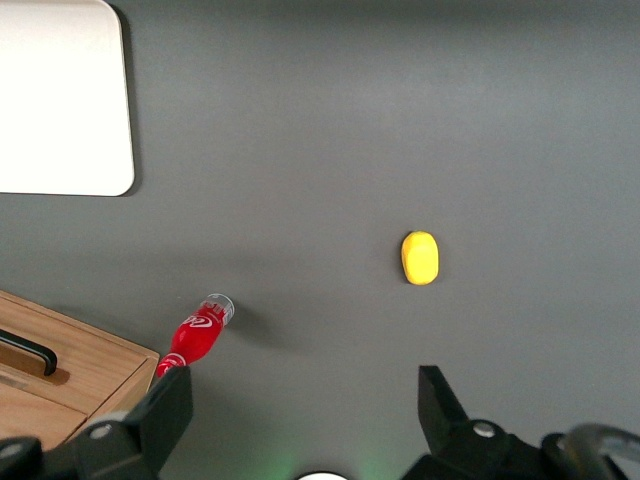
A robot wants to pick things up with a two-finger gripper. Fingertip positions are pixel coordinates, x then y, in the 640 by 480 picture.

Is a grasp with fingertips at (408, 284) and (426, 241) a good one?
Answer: No

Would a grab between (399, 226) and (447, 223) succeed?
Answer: No

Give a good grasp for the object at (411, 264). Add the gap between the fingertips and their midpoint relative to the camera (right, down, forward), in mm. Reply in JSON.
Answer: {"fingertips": [[394, 256], [440, 254]], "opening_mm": 70, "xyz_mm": [140, 23, 583]}

